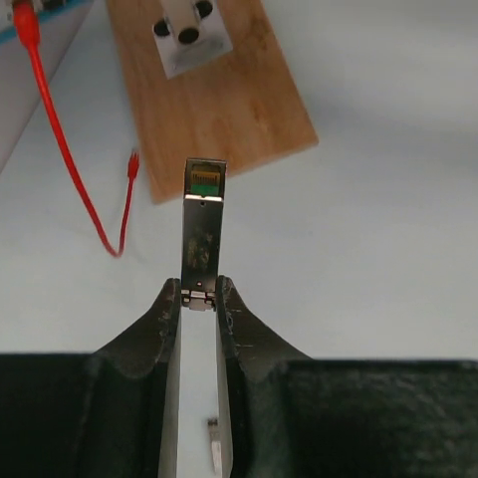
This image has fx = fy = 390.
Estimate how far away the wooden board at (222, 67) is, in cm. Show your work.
True span ≈ 21.4 cm
Edge pixels: (131, 102), (279, 47)
Span in pixels = √((279 - 131)² + (102 - 47)²) = 158 px
Depth = focal length × true span / span in pixels = 390 × 21.4 / 158 = 52.8 cm
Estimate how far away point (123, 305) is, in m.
0.496
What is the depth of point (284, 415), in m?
0.042
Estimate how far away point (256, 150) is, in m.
0.481
